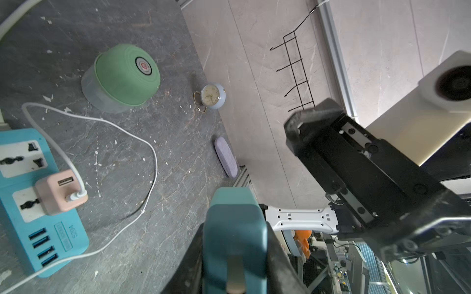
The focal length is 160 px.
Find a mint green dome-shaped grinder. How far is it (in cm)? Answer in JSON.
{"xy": [122, 76], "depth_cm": 24.5}
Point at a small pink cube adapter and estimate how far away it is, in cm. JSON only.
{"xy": [59, 193], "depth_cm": 17.3}
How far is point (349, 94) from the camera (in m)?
0.571
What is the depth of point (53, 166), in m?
0.206
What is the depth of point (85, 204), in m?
0.247
